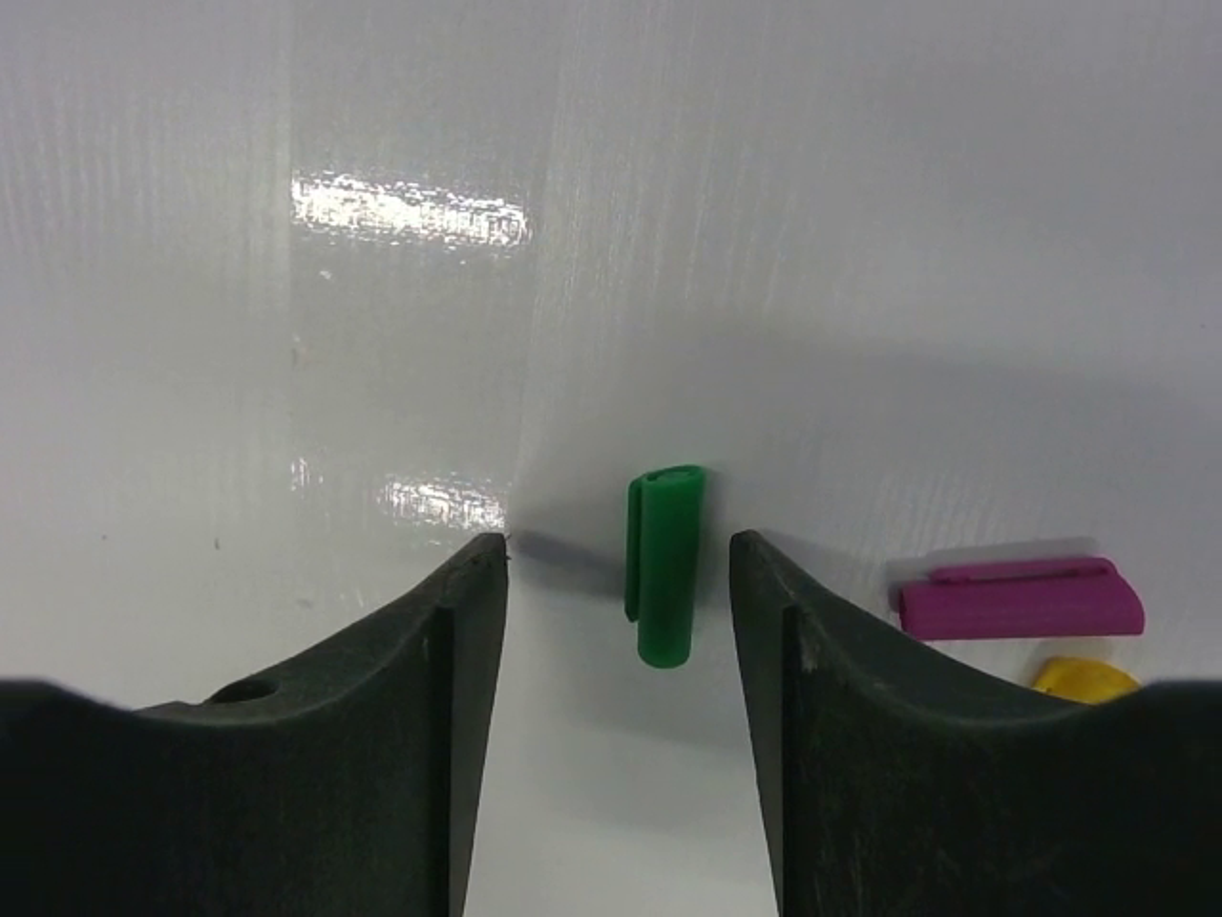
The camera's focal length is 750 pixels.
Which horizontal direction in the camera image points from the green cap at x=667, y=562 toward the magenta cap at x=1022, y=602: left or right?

right

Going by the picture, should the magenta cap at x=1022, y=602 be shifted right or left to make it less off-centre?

left

